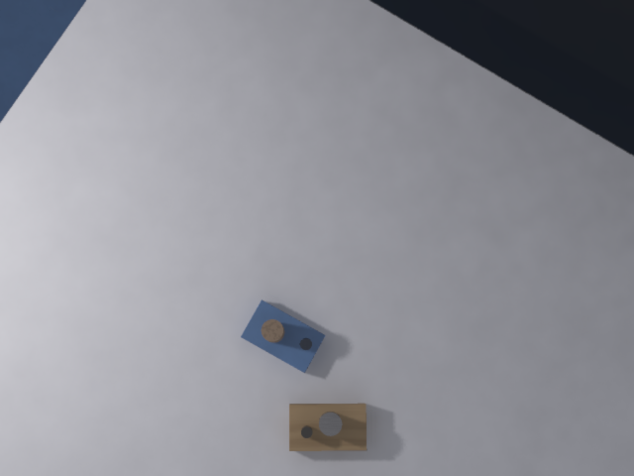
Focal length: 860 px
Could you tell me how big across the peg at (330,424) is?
0.025 m.

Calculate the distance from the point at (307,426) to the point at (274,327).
0.111 m.

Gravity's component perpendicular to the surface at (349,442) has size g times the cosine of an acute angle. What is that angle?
0 deg.

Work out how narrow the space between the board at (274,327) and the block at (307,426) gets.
0.034 m.

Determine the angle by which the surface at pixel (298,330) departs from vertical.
90 deg.

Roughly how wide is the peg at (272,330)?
0.024 m.

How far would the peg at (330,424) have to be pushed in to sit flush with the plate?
0.025 m.

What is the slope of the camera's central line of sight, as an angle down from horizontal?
81 deg.

